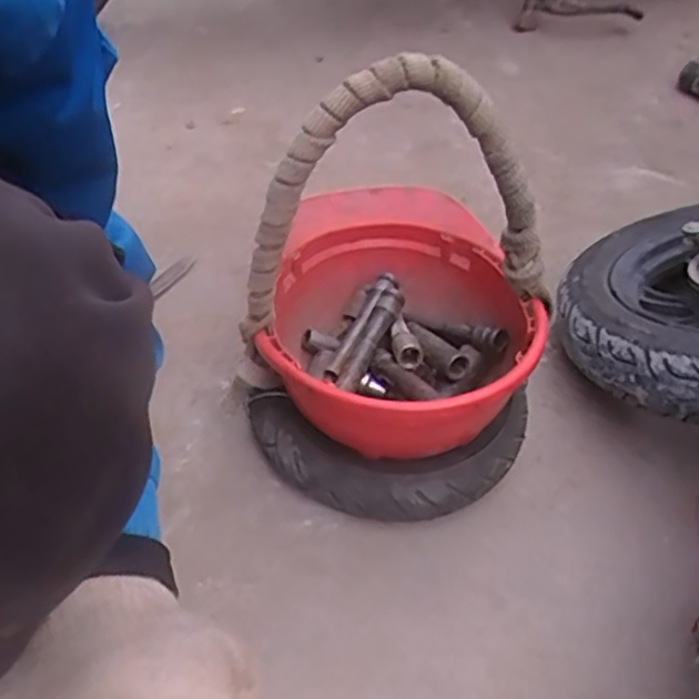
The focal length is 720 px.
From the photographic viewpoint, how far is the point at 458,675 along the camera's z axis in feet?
1.68

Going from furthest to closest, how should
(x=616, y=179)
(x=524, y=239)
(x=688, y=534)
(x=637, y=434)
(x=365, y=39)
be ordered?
(x=365, y=39)
(x=616, y=179)
(x=637, y=434)
(x=688, y=534)
(x=524, y=239)

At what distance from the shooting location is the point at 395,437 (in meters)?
0.51

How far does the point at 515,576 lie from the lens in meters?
0.56

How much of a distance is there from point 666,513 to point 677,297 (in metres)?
0.21

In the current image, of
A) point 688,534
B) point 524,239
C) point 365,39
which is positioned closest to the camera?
point 524,239

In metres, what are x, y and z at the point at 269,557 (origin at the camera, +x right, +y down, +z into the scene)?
(-0.063, 0.162, 0.556)

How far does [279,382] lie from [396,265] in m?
0.17

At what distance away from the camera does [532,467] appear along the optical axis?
63.6 cm

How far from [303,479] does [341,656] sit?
133mm

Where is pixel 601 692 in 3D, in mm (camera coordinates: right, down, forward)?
(179, 243, 506)

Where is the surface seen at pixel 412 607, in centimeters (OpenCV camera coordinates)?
(4.7, 19.4, 53.9)

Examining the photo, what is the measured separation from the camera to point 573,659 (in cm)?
52.5

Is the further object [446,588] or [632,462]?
[632,462]

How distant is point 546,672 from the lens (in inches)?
20.35

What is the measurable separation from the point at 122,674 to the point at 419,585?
0.32m

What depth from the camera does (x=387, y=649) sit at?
0.52 metres

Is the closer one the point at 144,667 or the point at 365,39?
the point at 144,667

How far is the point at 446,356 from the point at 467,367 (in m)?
0.02

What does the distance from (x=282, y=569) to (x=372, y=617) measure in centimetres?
7.7

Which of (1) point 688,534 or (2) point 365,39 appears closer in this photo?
(1) point 688,534

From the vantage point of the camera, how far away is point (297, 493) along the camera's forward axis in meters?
0.60

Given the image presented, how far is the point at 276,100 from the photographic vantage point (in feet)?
3.50
